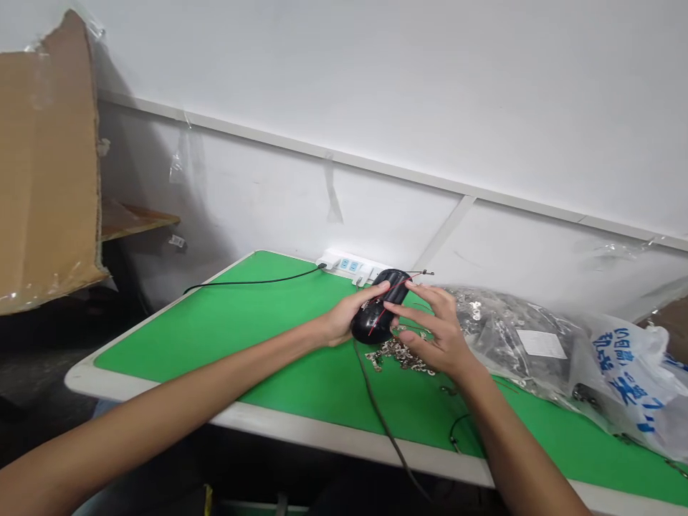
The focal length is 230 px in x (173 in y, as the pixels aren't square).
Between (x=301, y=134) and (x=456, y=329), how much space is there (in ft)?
1.668

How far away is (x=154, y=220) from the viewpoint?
586 mm

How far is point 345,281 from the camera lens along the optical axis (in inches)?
20.72

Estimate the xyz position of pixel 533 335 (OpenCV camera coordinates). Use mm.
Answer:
(374, 203, 407)

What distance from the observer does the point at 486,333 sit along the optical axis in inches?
16.09

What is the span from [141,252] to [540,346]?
3.574 ft

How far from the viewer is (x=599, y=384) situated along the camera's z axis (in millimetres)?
307

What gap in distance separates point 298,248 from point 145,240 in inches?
18.26

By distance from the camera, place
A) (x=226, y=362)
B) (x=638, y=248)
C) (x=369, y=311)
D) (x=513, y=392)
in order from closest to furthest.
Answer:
(x=226, y=362), (x=369, y=311), (x=513, y=392), (x=638, y=248)

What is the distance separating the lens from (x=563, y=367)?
0.390 meters

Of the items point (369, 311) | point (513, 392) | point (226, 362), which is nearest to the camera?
point (226, 362)

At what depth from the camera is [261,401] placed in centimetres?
29.0

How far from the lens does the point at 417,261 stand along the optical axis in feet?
1.801

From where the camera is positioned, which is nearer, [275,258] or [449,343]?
[449,343]

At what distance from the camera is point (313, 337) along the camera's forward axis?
0.967 ft

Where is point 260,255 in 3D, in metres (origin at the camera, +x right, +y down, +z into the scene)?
(-0.200, -0.009, 0.578)

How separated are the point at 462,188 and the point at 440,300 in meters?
0.303

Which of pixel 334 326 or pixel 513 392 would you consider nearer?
pixel 334 326

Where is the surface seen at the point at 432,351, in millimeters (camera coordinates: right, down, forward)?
(109, 152, 266)

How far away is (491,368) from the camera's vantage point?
14.64 inches

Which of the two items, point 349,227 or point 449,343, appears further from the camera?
point 349,227

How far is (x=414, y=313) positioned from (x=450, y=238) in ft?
0.972

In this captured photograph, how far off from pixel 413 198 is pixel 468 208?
0.378ft
